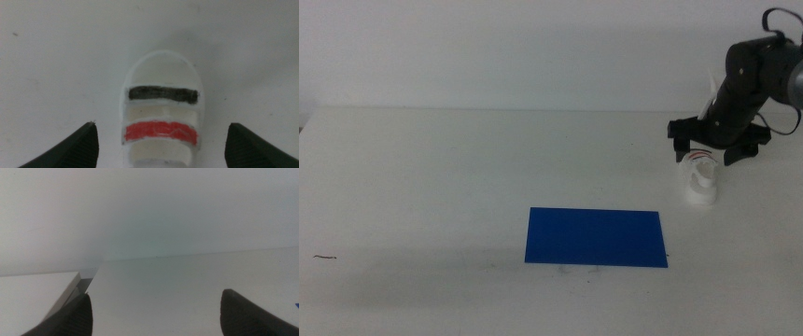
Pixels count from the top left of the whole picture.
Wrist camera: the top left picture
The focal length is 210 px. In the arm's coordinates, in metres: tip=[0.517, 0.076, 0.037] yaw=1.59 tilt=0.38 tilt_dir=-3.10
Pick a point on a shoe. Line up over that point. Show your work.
Shoe: pixel (161, 112)
Where the gripper would land: (159, 141)
Error right in the picture ≈ 0.001 m
Error up in the picture ≈ 0.016 m
Picture right, in the arm's axes = (cos(yaw), sin(yaw)) = (cos(1.59), sin(1.59)) = (-0.019, 1.000)
Picture up, in the arm's axes = (-sin(yaw), cos(yaw)) = (-1.000, -0.019)
Move = error right × picture right + error up × picture up = 0.001 × (-0.019, 1.000) + 0.016 × (-1.000, -0.019) = (-0.016, 0.001) m
New position = tip + move = (0.517, 0.076) + (-0.016, 0.001) = (0.501, 0.077) m
Length of the move = √((-0.016)² + 0.001²) = 0.016 m
Lined up before moving (within 0.02 m)? 0.016 < 0.02, so yes
